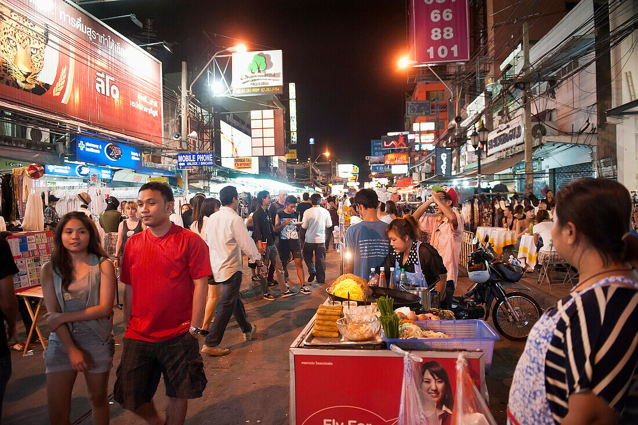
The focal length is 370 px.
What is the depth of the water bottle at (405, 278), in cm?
394.5
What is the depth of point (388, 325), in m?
2.734
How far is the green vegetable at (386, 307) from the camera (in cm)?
286.7
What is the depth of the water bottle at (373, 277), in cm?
396.8
